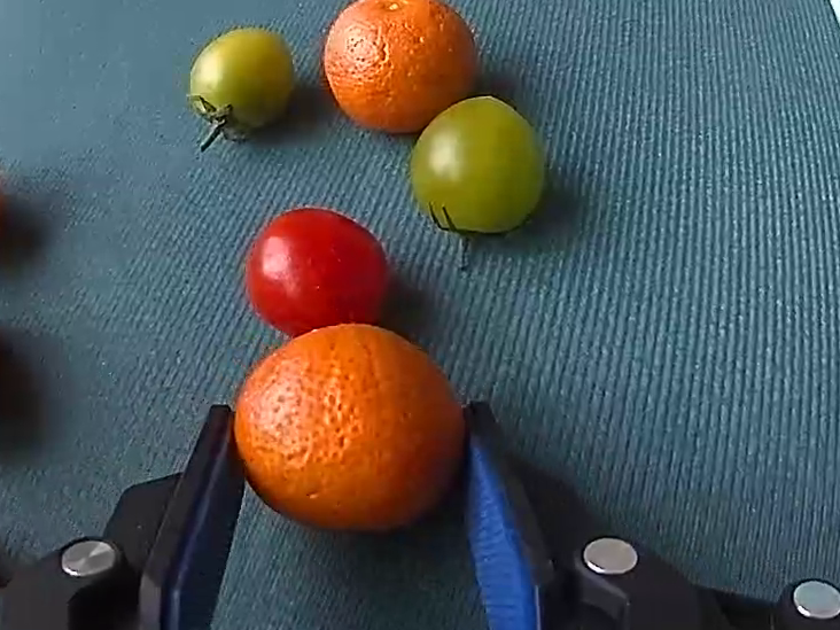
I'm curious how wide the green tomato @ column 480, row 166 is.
2.9cm
